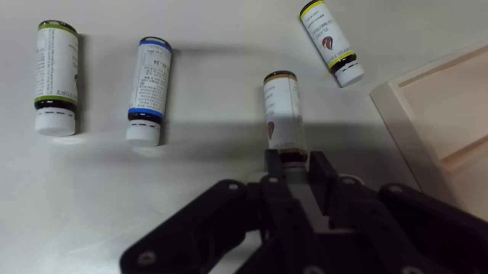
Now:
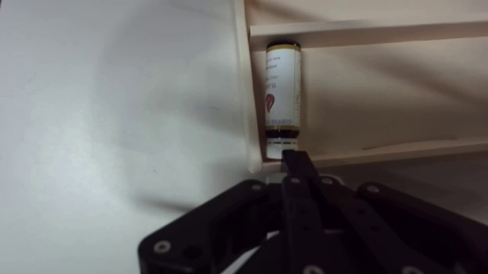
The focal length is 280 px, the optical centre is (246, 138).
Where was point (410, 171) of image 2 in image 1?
out of view
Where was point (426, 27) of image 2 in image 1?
out of view
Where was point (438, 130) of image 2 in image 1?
out of view
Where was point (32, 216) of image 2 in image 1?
out of view
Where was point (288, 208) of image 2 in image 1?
on the gripper
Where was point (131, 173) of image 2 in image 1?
out of view
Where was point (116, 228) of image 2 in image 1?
out of view
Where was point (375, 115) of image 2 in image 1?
out of view
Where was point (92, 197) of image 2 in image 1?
out of view
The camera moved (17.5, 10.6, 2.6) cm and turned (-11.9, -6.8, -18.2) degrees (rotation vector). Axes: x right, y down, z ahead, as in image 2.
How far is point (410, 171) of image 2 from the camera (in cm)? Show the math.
In image 1: out of view, so can't triangulate
Estimated depth ≈ 21.8 cm
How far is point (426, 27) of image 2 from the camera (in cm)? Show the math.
In image 1: out of view, so can't triangulate
Estimated depth ≈ 21.1 cm
